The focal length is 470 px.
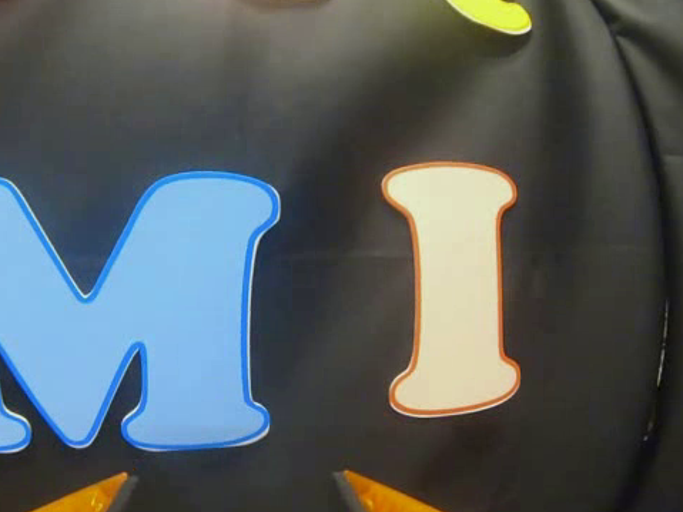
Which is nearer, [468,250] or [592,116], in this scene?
[468,250]

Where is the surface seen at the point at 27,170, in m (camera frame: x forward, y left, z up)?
(0.327, 0.272, 0.094)

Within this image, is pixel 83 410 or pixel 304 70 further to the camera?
pixel 304 70

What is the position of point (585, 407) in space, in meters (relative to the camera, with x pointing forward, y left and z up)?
(0.507, -0.335, -0.209)

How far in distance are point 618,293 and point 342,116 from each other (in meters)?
0.433

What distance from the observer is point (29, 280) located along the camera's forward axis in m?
0.319

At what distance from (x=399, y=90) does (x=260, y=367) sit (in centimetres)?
34.4

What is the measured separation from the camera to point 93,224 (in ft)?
1.131

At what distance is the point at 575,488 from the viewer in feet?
1.655

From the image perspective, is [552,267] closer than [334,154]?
No

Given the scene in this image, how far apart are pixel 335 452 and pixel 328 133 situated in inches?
13.67

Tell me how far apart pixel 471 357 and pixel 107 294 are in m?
0.361

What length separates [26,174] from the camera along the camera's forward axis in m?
0.326

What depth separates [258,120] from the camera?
400 mm

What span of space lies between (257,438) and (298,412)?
0.047m

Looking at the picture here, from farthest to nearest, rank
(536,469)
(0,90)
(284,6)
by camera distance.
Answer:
(536,469) → (284,6) → (0,90)

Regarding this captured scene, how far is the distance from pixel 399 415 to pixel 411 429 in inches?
0.98

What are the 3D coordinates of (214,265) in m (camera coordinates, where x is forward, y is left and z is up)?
(0.374, 0.107, -0.009)

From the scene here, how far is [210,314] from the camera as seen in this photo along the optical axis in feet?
1.213

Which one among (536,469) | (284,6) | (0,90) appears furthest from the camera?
(536,469)

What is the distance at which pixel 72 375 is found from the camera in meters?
0.325

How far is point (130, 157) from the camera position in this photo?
1.180ft

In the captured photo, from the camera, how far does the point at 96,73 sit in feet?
1.163
